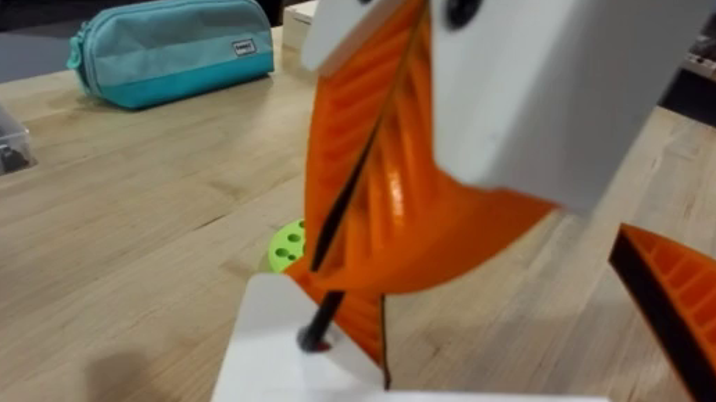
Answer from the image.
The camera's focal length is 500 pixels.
**quick q: point (46, 331) under 80 centimetres from the cam?
Options: Yes | No**
Yes

**what depth is the teal pouch at (178, 45) at
Options: 54.9 centimetres | 111.9 centimetres**
54.9 centimetres

**Say the depth of point (439, 161).
Options: 6.9 centimetres | 3.9 centimetres**
6.9 centimetres

**What's the additional depth of point (224, 279) compared with point (482, 162)?
Options: 52.4 centimetres | 31.5 centimetres**
31.5 centimetres

